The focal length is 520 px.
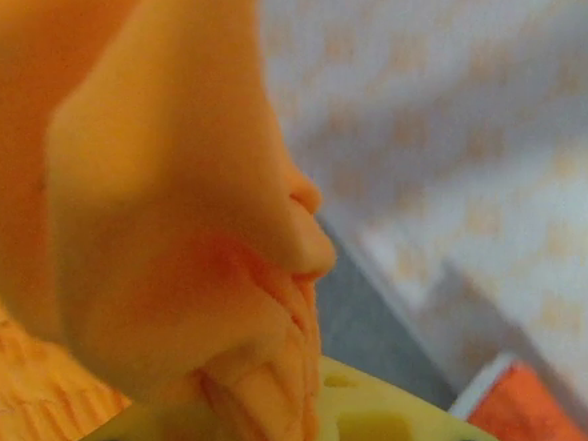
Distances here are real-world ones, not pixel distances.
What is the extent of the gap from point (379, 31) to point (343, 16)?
5.3 centimetres

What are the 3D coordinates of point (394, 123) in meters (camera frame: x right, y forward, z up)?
(0.127, 0.659, 0.124)

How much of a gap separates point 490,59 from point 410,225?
0.235 meters

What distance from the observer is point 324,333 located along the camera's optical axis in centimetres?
61.4

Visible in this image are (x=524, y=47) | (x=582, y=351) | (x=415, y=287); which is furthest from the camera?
(x=415, y=287)

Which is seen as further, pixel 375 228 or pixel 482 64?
pixel 375 228

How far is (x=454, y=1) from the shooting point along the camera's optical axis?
22.28 inches

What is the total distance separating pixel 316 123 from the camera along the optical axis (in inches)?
28.41

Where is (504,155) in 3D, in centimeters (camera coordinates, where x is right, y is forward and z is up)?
(24.2, 59.6, 7.5)

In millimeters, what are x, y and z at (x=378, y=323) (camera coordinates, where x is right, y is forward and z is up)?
(107, 677, -130)

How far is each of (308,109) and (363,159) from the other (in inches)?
4.13

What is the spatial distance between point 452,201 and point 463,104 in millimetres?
123

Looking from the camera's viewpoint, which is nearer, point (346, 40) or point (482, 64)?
point (482, 64)

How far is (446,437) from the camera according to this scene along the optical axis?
66 millimetres

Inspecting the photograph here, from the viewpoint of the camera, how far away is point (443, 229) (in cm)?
67.3

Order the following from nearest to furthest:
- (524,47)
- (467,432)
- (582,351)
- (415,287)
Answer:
(467,432), (524,47), (582,351), (415,287)

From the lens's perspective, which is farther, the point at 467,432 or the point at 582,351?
the point at 582,351

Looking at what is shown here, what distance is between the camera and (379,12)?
2.024 ft

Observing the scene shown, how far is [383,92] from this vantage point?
65.2 centimetres

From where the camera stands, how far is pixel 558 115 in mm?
549

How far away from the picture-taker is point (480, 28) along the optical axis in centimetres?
56.0

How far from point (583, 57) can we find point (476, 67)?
0.349 feet

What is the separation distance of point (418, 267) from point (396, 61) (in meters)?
0.274
